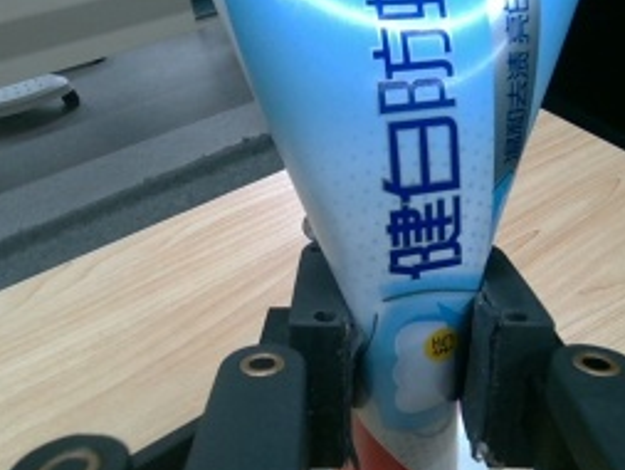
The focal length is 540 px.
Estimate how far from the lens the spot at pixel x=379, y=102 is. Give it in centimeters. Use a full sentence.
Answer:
The camera sees the spot at pixel x=379, y=102 at a depth of 6.8 cm.
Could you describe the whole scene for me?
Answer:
A dark gripper is holding a blue and white tube with large dark blue Chinese characters printed on it. Below is a surface with a light wood grain, and beyond it there is a grey area with a white object partly in view at the left. The tube also has a small yellow circle near the gripper's jaws and a reddish patch at its lower end.
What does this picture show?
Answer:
It shows a blue and white toothpaste tube with Chinese writing, held between the dark jaws of a gripper above a light wood-grain surface.
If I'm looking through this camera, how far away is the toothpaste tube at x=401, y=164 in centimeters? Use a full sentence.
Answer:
From the lens, the toothpaste tube at x=401, y=164 is about 7.1 cm away.
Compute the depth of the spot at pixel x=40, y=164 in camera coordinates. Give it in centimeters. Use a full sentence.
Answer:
The estimated depth of the spot at pixel x=40, y=164 from the camera is 161.1 cm.
